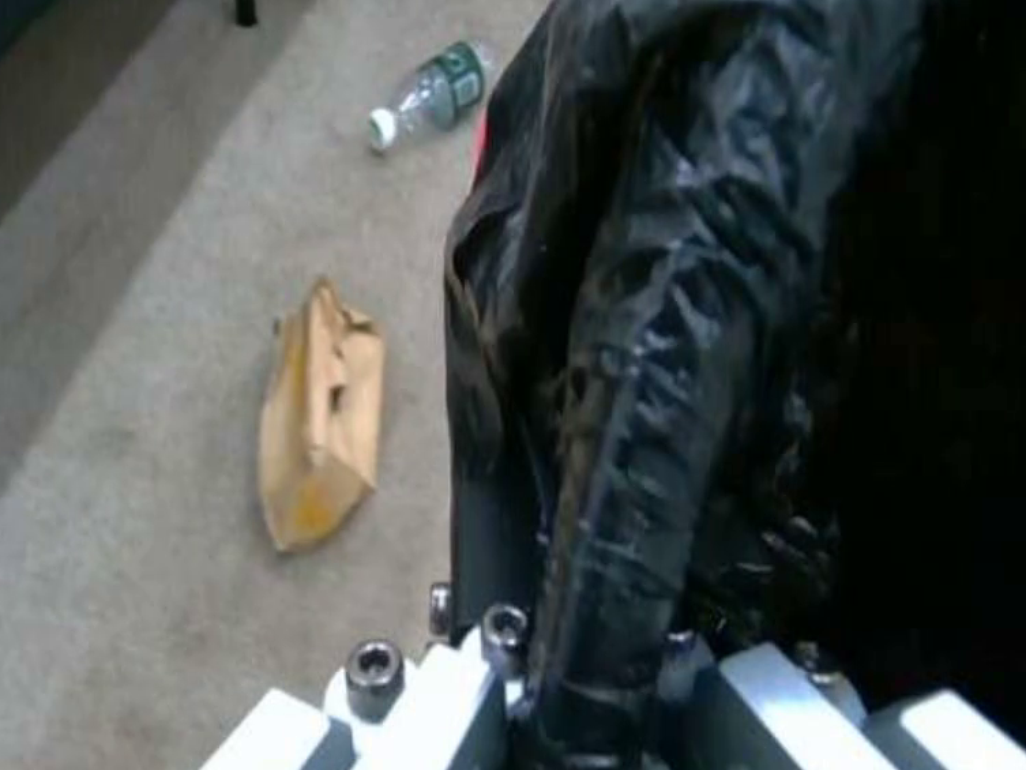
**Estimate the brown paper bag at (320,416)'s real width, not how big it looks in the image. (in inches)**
3.9 inches

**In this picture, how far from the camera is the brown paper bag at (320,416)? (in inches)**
20.9 inches

